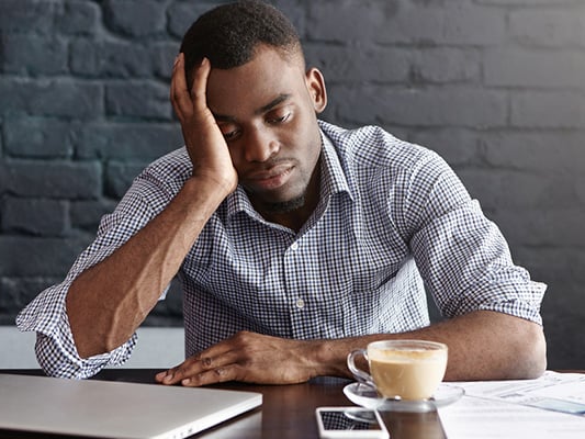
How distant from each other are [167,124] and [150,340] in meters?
0.52

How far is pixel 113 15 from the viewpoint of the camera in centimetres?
205

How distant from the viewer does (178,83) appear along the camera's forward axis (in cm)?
162

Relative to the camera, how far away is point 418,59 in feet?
6.81

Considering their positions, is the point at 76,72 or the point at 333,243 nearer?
the point at 333,243

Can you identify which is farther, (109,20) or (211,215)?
(109,20)

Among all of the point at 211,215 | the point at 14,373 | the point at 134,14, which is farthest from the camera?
the point at 134,14

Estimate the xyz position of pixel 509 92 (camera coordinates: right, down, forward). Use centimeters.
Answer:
(53, -31, 209)

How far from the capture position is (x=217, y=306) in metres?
1.72

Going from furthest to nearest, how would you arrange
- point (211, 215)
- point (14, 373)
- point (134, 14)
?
point (134, 14), point (211, 215), point (14, 373)

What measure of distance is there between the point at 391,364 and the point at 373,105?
113 cm

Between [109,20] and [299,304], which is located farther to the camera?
[109,20]

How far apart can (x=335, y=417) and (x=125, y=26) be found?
1.35 metres

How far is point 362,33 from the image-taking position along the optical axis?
207cm

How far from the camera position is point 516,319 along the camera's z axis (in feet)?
4.55

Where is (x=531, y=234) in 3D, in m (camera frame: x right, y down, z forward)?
(0.59, 0.04, 2.10)

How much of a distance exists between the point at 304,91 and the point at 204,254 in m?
0.36

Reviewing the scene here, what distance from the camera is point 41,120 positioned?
6.74ft

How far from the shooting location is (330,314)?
165 cm

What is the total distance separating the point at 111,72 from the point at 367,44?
614mm

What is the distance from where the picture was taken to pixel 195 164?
157 cm

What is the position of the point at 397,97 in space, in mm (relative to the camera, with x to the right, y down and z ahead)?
(255, -296, 2077)

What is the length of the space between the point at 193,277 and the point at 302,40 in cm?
69
